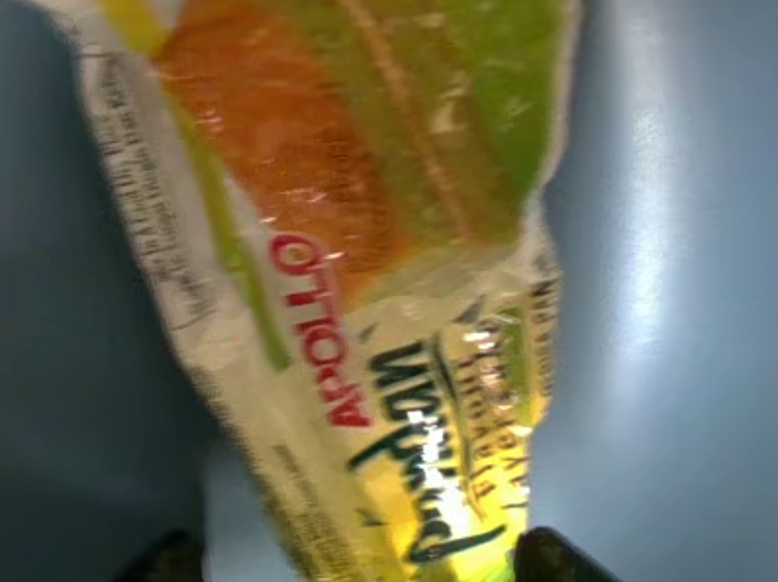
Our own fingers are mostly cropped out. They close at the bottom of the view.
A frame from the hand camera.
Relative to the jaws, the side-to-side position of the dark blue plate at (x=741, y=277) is 3 inches to the right.
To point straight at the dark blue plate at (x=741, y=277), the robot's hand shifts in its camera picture up.
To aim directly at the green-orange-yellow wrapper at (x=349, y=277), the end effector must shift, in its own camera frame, up.
